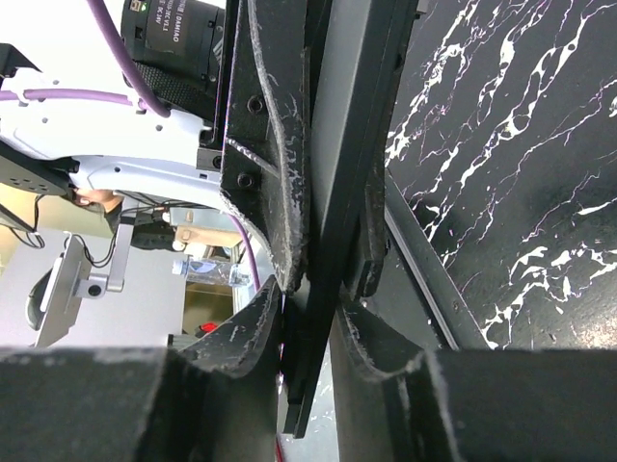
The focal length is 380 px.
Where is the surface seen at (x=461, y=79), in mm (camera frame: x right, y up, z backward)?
(156, 163, -392)

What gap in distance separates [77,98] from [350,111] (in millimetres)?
290

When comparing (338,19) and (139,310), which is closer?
(338,19)

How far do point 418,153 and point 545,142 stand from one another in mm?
154

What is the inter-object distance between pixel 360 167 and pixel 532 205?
0.853 feet

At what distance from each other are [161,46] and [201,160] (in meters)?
0.084

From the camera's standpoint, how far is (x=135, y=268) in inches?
100.72

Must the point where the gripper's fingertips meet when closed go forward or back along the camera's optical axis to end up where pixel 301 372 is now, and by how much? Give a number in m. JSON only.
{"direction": "back", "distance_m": 0.032}

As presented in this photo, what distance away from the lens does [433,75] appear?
0.435 m

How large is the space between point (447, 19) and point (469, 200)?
23.1cm

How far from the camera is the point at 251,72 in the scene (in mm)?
141

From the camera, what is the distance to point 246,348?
8.6 cm

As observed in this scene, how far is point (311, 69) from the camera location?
0.119 m

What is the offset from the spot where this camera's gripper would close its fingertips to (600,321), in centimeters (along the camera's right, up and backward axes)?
(18.4, -3.6, -8.7)

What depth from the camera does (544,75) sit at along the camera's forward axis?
0.305 m

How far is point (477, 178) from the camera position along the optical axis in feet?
1.141

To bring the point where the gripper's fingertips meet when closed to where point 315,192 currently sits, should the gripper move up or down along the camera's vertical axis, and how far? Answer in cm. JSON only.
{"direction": "up", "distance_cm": 3.1}

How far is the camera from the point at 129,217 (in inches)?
31.10

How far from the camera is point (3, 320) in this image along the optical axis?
2.179m

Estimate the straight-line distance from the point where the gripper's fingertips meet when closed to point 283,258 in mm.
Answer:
53

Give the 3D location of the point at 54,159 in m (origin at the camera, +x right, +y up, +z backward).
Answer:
(-0.241, 0.071, -0.349)

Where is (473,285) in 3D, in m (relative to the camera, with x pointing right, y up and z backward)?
(0.142, -0.044, -0.330)

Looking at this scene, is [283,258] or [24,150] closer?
[283,258]

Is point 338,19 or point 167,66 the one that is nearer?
point 338,19

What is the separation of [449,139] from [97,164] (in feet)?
1.174

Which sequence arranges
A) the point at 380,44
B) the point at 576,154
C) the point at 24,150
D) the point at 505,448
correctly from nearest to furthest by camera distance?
the point at 505,448
the point at 380,44
the point at 576,154
the point at 24,150

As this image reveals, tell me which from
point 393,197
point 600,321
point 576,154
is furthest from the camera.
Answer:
point 393,197
